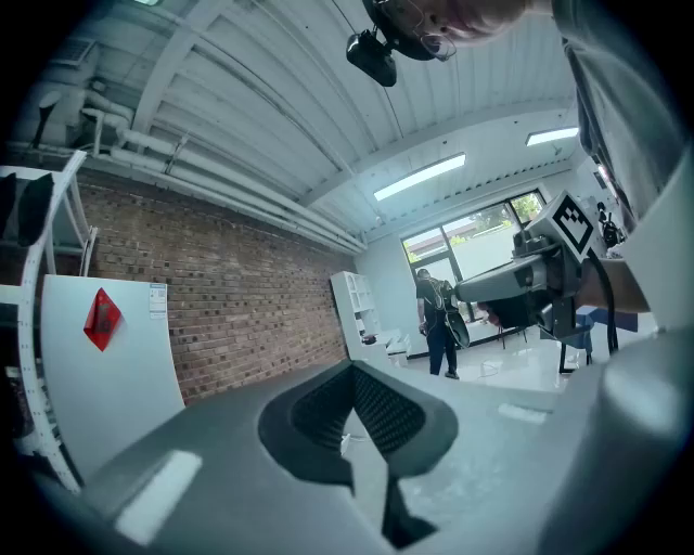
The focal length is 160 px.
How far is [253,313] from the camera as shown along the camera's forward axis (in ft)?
4.417

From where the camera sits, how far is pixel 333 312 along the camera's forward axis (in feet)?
8.022

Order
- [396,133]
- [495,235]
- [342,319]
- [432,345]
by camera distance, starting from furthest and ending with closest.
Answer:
[495,235] > [342,319] > [432,345] > [396,133]

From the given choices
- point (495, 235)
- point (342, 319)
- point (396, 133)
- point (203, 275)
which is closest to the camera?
point (203, 275)

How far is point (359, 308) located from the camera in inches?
98.74

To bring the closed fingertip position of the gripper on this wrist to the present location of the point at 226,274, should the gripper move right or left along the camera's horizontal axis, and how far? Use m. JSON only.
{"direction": "left", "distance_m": 1.052}

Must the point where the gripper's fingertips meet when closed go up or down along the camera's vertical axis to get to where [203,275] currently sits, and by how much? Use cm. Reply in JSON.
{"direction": "up", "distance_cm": 7.4}

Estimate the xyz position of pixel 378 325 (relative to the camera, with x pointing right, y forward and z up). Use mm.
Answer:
(594, 3037, -904)

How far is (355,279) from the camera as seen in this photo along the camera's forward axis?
2.733 m

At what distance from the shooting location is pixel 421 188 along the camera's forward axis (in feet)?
7.923

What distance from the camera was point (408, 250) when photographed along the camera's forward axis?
3.455 metres

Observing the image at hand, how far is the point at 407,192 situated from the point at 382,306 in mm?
2201

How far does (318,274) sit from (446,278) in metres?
2.545

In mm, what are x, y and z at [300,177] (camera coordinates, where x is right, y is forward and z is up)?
(-553, 1721, 1199)

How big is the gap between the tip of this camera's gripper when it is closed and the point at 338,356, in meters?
2.339

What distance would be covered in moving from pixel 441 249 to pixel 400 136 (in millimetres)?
2433

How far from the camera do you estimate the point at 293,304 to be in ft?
5.941

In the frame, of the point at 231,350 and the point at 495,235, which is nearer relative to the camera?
the point at 231,350

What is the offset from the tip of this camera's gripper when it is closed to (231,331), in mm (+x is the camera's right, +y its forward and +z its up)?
(-938, 1012, -369)

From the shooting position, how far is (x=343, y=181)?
1739mm

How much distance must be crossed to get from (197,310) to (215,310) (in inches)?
5.35

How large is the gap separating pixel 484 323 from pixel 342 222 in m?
3.278

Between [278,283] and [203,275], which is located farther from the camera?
[278,283]

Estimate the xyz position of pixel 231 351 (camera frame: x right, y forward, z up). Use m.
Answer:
(-0.905, 1.061, -0.572)

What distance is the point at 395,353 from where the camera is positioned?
205.1cm

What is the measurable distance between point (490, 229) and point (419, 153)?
95.62 inches

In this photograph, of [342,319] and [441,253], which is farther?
[441,253]
